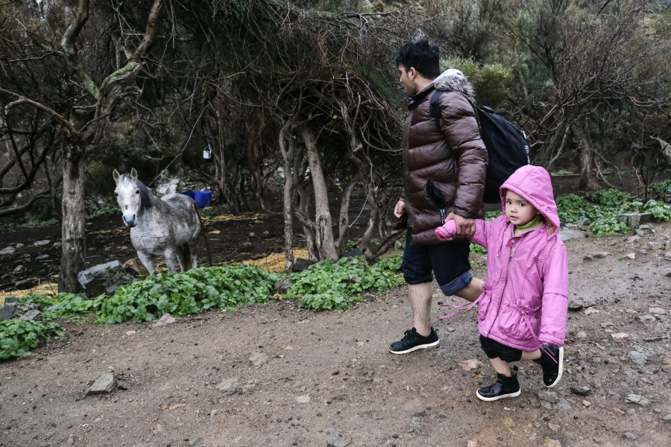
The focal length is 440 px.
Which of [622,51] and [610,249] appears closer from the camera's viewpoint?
[610,249]

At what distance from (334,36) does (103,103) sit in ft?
10.3

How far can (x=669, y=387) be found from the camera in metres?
2.57

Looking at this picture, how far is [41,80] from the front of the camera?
411 inches

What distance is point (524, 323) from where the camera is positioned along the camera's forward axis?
2270mm

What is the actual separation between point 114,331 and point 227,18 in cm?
422

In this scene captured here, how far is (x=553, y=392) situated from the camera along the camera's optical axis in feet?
8.51

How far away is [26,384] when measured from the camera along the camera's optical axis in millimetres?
3369

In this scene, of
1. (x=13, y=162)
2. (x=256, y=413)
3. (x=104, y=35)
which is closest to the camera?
(x=256, y=413)

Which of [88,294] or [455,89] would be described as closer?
[455,89]

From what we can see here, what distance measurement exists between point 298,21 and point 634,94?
319 inches

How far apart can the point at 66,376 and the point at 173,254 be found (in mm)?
2910

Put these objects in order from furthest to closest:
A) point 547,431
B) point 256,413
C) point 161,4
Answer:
point 161,4 → point 256,413 → point 547,431

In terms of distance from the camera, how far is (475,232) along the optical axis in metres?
2.59

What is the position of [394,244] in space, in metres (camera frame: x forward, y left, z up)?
(8.98, -1.21, -0.44)

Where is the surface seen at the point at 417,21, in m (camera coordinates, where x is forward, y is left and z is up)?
(6.33, -1.19, 2.91)

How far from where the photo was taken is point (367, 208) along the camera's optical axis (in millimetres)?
14648

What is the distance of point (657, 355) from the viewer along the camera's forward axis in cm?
293

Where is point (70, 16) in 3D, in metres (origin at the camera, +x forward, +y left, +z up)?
(9.31, 5.62, 4.39)

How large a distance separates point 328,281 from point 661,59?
1077 cm

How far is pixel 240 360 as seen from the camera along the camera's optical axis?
3.53 meters

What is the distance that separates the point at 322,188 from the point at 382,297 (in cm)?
246

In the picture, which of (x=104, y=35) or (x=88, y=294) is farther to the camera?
(x=104, y=35)
